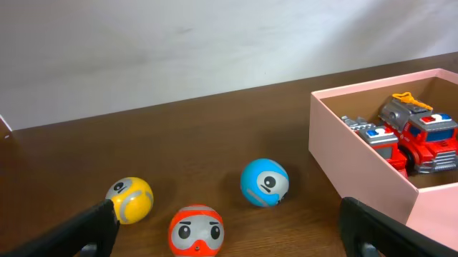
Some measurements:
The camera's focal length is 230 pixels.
Input: I need the approach-axis distance from the fingertips to the truck at <425, 129>. A rough figure will do.
Output: around 17 cm
Input: Report the distance the yellow ball at <129, 193> lies ahead of the fingertips along the gripper's heading. A rough figure will do.
Output: around 14 cm
Input: Which way, and how far, should the hand shift sideways to be centered on the truck at <425, 129>? A rough figure will do.
Output: right by 23 cm
Input: What direction, left or right, puts the gripper in line with the box at <417, 199>?
Output: right
Input: Checking alignment with the blue ball at <265, 181>: does the arm go left or right?
Output: right
